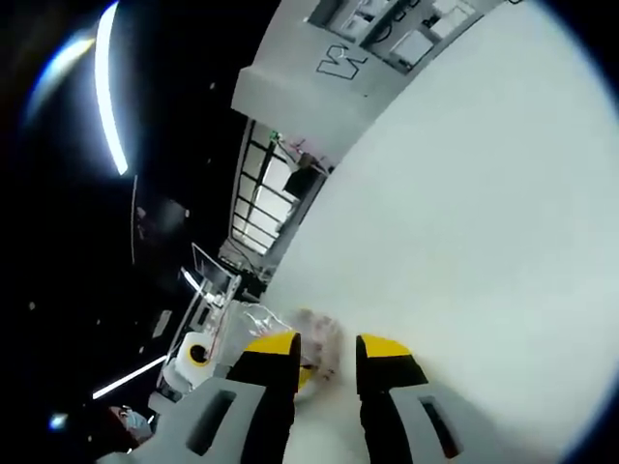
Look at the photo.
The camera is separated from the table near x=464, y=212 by 12 centimetres.
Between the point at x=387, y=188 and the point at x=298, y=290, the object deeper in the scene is the point at x=298, y=290.
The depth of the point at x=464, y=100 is 17 centimetres.
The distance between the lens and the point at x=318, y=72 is 198 centimetres.
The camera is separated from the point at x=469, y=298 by 8 centimetres.
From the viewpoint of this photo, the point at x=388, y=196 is 26 centimetres away.
